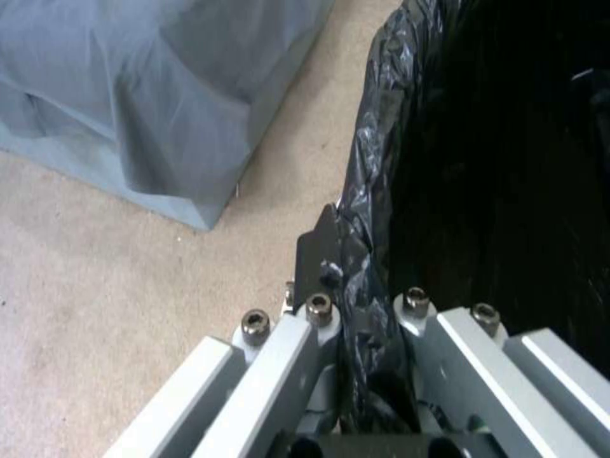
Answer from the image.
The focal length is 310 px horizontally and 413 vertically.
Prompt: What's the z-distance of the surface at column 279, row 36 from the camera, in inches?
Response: Close to 20.3 in.

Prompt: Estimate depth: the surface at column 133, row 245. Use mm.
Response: The camera is 595 mm from the surface at column 133, row 245.

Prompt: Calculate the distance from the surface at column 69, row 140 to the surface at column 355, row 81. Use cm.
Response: About 54.9 cm.

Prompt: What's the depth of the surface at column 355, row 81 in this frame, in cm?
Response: 66.1 cm, roughly.

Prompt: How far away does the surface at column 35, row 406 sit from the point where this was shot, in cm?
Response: Roughly 49.0 cm.

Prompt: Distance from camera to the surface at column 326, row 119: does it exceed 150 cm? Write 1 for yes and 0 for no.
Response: 0

